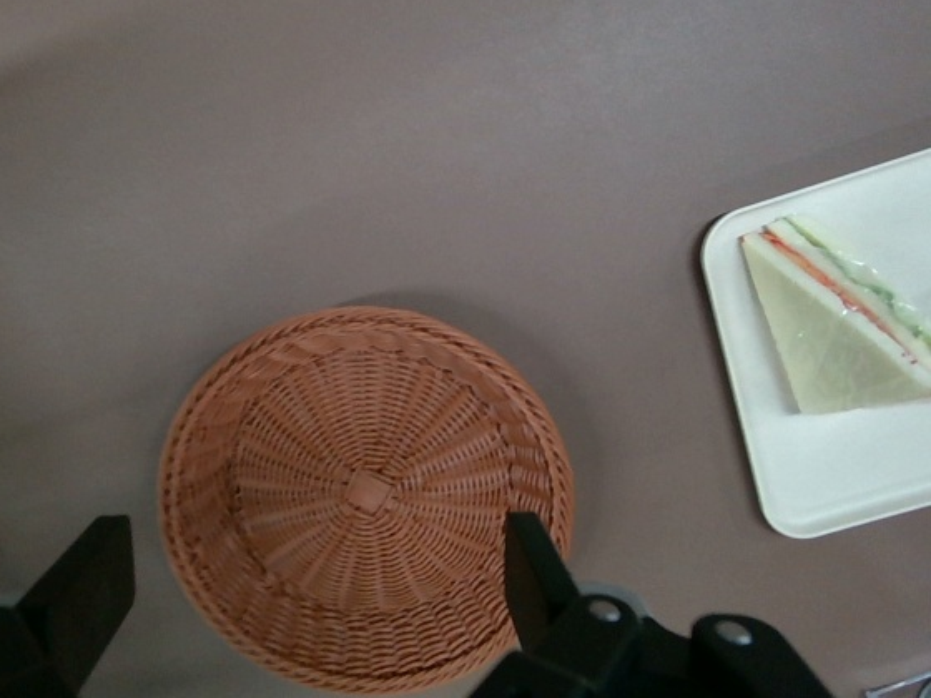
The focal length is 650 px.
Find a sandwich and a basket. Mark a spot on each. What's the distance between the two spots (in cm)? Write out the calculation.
Sandwich: at (852, 339), depth ≈ 46.0 cm
Basket: at (353, 456), depth ≈ 49.2 cm
Offset in the image plane ≈ 37.2 cm
Depth offset = 49.2 − 46.0 = 3.2 cm
Straight-line distance = √(offset in the image plane² + depth offset²) = √(37.2² + 3.2²) = 37.3 cm
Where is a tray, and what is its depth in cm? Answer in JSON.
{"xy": [833, 472], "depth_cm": 49.8}
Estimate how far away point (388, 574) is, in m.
0.51
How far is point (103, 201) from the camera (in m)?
0.48
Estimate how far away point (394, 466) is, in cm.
49.1
